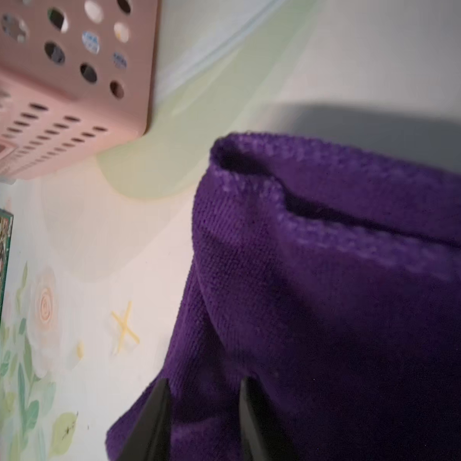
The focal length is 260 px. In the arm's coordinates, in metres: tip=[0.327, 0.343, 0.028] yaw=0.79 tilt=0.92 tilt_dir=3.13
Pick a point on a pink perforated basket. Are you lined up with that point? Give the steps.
Pink perforated basket: pixel (45, 90)
Spot straight below the gripper: (198, 385)
Gap right in the picture ≈ -0.048 m
Gap up in the picture ≈ 0.110 m
Picture right, in the arm's axes = (cos(yaw), sin(yaw)) = (cos(0.79), sin(0.79)) = (0.704, 0.710)
Picture up, in the arm's axes = (-sin(yaw), cos(yaw)) = (-0.710, 0.704)
Move = gap right × picture right + gap up × picture up = -0.048 × (0.704, 0.710) + 0.110 × (-0.710, 0.704) = (-0.112, 0.043) m
Target = tip + move = (0.327, 0.343) + (-0.112, 0.043) = (0.215, 0.386) m
Distance to move = √((-0.112)² + 0.043²) = 0.120 m
Lined up (within 0.02 m)? 0.120 ≥ 0.02, so no
